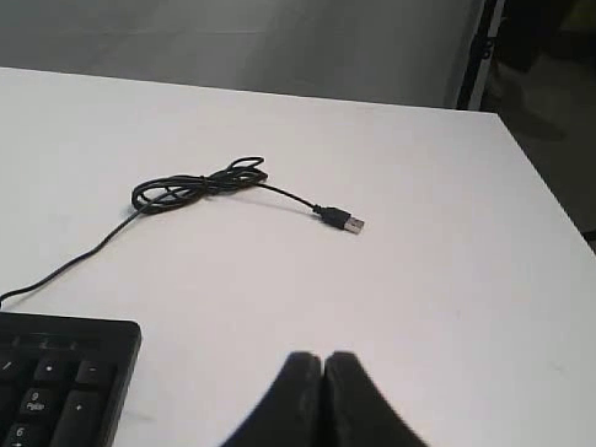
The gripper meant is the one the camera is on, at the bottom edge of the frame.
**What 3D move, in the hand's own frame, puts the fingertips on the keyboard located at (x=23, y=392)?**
Left by 5.2 inches, down by 3.2 inches, forward by 5.5 inches.

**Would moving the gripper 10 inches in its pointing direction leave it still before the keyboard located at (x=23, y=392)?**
No.

